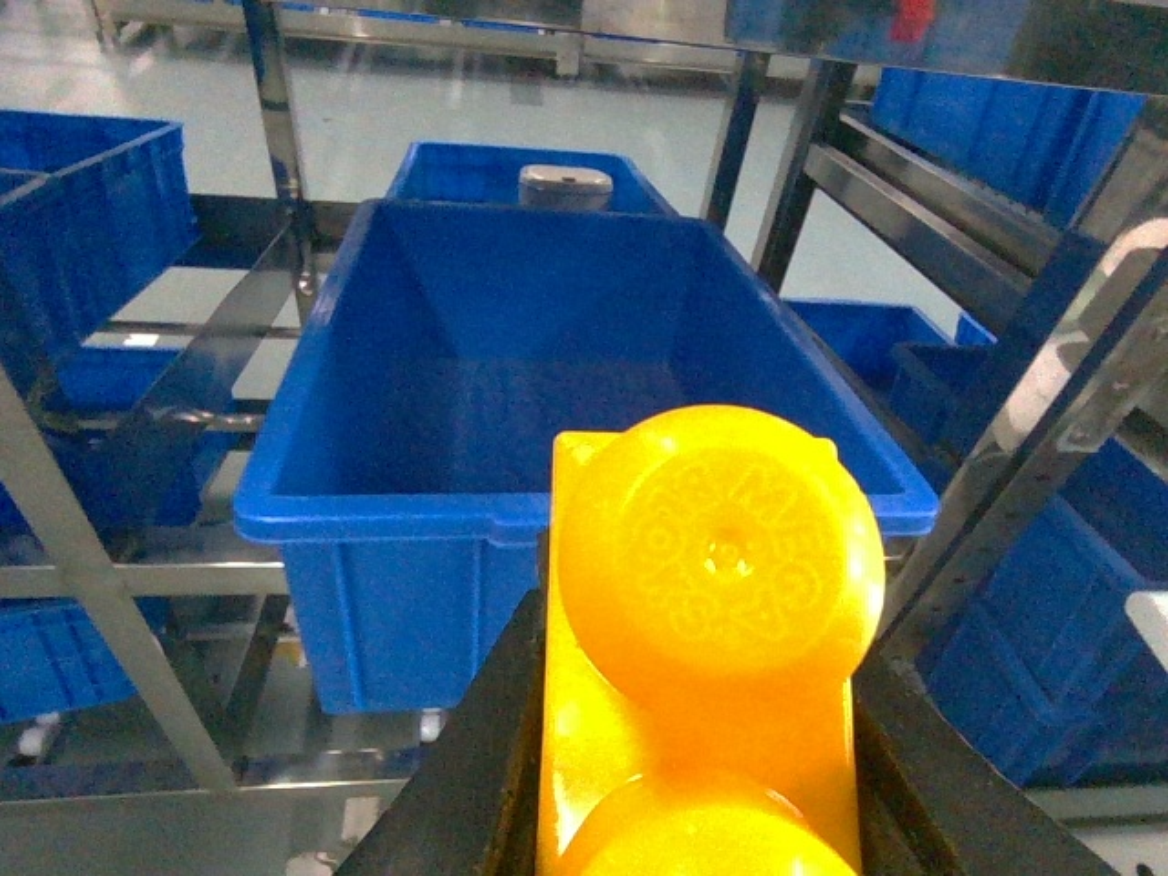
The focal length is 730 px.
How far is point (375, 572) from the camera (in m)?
0.360
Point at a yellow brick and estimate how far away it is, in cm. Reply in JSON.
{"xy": [714, 641], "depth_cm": 6.3}
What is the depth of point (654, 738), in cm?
6.9
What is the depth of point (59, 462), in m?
0.457
